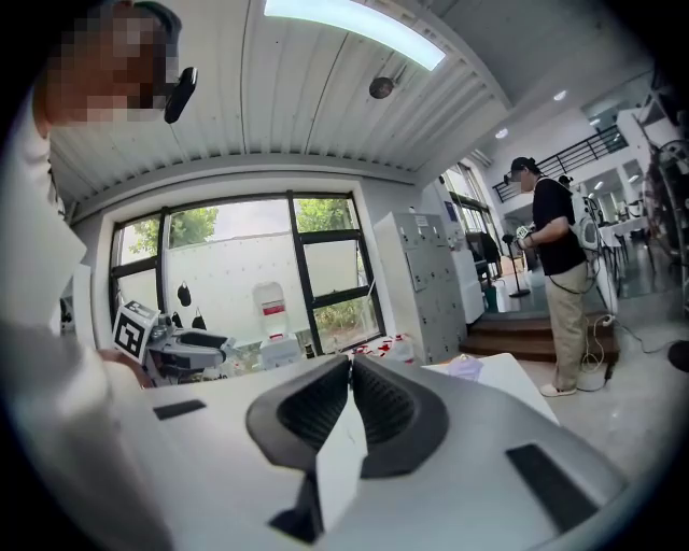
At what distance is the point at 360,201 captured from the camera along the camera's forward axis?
7.349ft

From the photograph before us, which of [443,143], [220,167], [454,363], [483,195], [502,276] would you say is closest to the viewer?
[454,363]

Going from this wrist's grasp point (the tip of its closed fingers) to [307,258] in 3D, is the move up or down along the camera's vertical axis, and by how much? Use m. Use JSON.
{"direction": "up", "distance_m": 0.242}

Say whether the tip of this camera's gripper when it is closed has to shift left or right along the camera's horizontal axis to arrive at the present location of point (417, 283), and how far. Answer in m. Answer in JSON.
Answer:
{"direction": "right", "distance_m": 0.707}

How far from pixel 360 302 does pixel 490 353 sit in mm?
1769

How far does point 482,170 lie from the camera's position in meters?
4.425

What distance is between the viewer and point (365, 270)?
229.7 centimetres

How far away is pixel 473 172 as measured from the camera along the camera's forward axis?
469.8 centimetres

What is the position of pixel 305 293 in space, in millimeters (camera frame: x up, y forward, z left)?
(-233, 1861, 544)

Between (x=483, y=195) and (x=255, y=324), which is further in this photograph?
(x=483, y=195)

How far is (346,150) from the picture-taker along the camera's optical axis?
1881 mm

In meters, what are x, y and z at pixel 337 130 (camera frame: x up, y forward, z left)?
(1.681, 1.537, 0.163)

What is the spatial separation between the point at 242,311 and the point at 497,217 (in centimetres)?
721.1

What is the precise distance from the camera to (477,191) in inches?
181.93

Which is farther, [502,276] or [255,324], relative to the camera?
[502,276]

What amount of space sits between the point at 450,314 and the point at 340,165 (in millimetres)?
2434

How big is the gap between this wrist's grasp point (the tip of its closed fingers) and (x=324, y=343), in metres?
2.028

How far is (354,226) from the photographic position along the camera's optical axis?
2.363m

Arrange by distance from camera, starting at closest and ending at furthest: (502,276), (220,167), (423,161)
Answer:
(220,167)
(423,161)
(502,276)

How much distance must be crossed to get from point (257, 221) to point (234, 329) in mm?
1349

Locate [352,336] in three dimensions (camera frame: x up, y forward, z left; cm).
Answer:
(-85.9, 212.7, -1.7)

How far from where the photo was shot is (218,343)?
0.250 metres

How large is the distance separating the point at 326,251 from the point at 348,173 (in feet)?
3.862

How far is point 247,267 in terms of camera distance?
67.62 inches

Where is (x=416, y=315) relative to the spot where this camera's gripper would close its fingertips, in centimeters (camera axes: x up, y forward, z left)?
(-39.8, 152.0, -69.5)

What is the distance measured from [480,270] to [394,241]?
223.7 cm

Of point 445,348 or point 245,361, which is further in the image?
point 445,348
